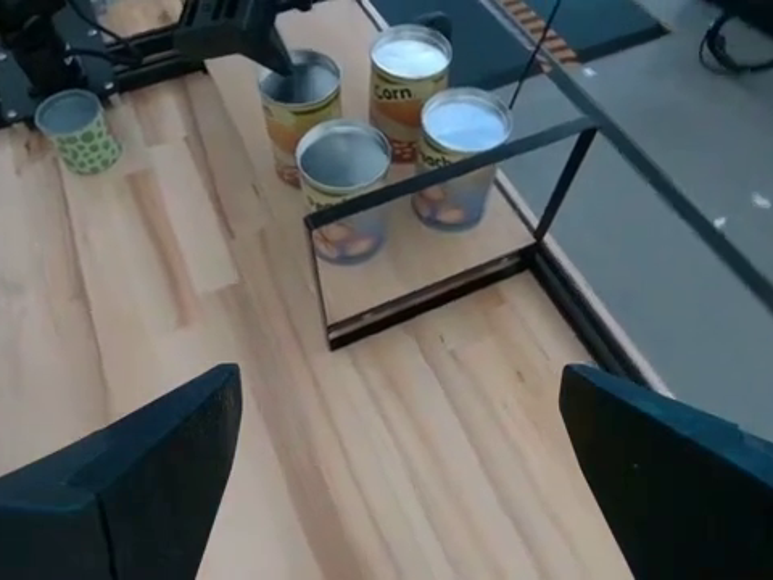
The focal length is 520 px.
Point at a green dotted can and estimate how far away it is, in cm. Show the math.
Location: (78, 132)
Opposite edges: (55, 145), (104, 120)
Span in pixels = √((104 − 55)² + (145 − 120)²) = 55 px
Real span ≈ 5.3 cm
Distance = focal length × real span / span in pixels = 520 × 5.3 / 55 = 50.1 cm
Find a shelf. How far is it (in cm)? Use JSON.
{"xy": [446, 265], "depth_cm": 44.5}
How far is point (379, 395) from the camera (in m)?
0.43
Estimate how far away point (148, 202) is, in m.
0.54
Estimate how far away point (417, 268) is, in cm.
44.3
